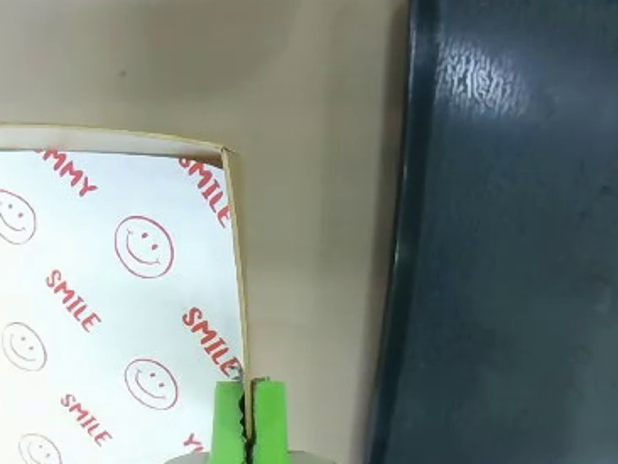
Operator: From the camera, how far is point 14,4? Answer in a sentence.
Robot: Point 14,4 sits about 296mm away.
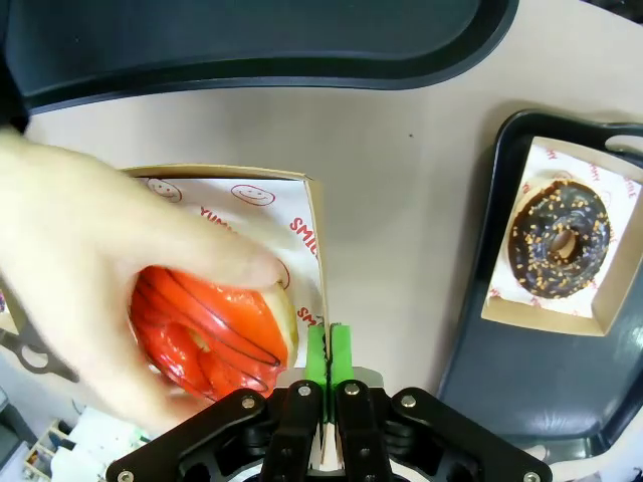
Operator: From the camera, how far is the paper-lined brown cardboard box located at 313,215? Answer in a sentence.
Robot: The paper-lined brown cardboard box located at 313,215 sits about 140mm away.
